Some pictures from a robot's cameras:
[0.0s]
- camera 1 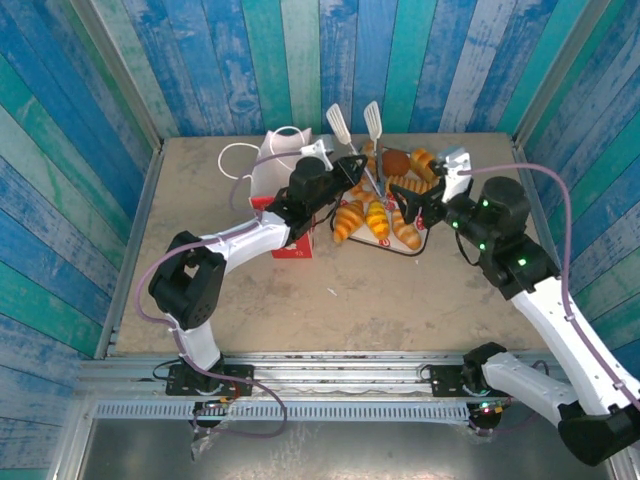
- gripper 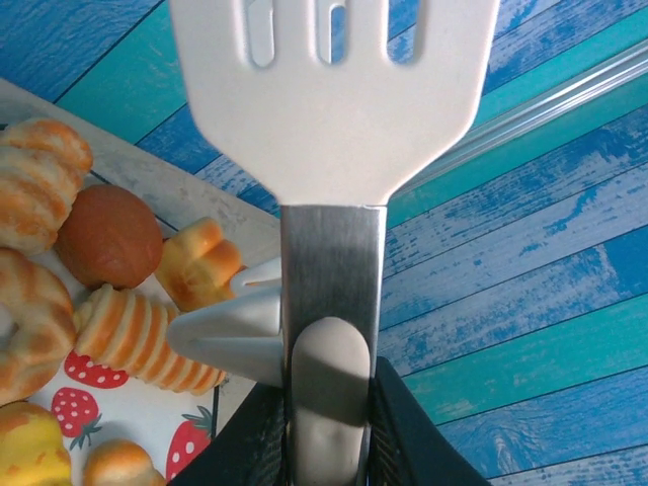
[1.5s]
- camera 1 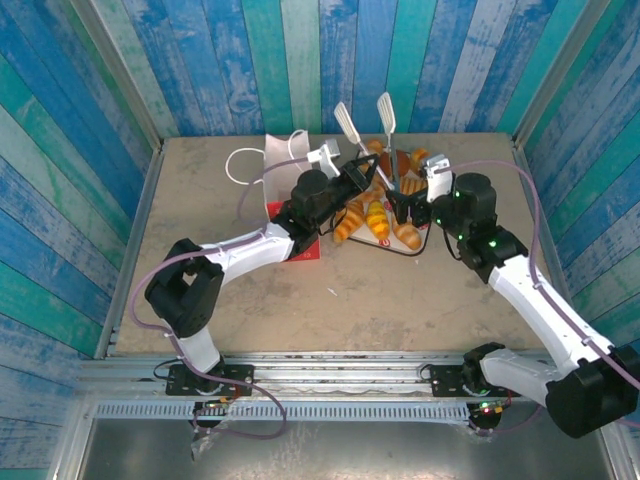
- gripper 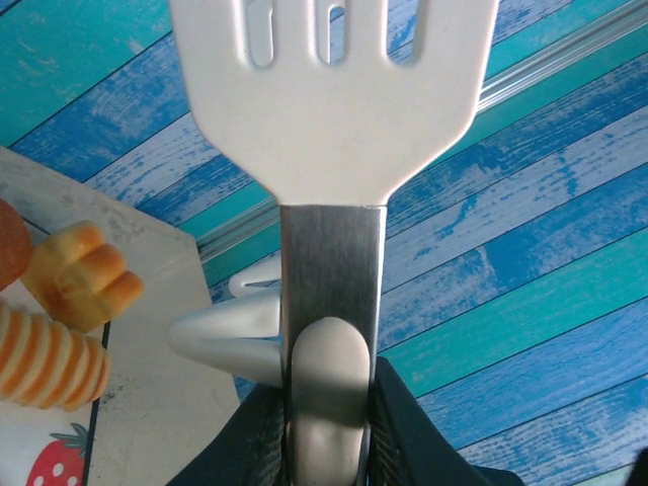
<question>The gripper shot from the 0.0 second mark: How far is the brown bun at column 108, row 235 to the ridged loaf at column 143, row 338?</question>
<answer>About 8.7 cm</answer>
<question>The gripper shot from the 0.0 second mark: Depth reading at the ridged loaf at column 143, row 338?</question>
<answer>About 30.6 cm</answer>
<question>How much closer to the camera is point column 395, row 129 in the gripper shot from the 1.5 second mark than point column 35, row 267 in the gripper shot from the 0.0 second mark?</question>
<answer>20.3 cm</answer>
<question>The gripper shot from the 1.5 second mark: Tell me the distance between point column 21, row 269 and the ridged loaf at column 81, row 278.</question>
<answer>About 4.4 cm</answer>
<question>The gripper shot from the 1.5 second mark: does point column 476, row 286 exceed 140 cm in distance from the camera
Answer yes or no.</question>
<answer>No</answer>
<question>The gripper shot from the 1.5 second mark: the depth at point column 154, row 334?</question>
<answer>About 49.9 cm</answer>
